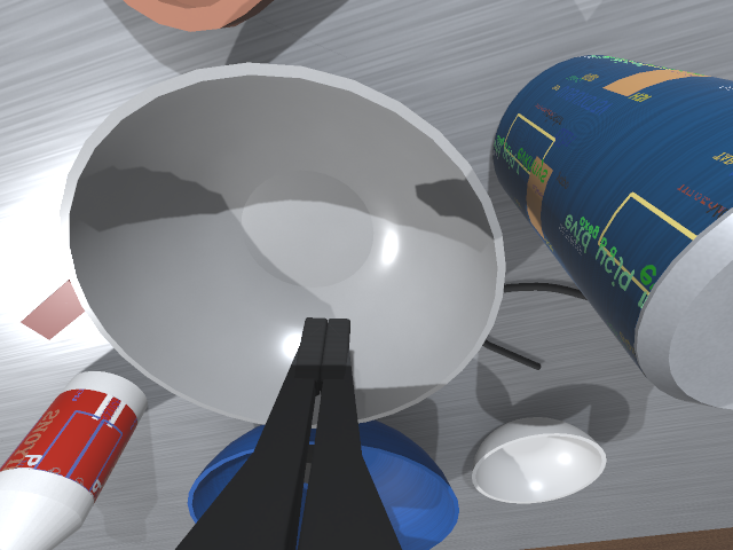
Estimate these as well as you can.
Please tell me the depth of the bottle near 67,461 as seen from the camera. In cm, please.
21.6 cm
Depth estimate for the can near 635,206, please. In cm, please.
8.4 cm
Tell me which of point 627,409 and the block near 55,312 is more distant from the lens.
point 627,409
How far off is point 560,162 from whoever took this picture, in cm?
11.5 cm
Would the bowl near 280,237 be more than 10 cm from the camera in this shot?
yes
